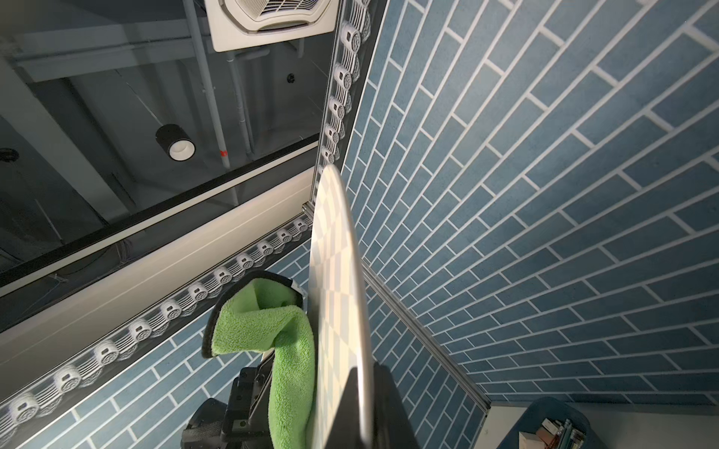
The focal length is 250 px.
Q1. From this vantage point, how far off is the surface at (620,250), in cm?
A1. 40.8 cm

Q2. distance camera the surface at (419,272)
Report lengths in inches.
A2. 30.6 in

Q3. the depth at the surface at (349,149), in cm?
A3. 71.3 cm

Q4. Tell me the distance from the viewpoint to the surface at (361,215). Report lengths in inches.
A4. 32.6 in

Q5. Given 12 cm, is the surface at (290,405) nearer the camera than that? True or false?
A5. False

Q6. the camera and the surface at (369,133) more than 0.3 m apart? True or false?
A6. True

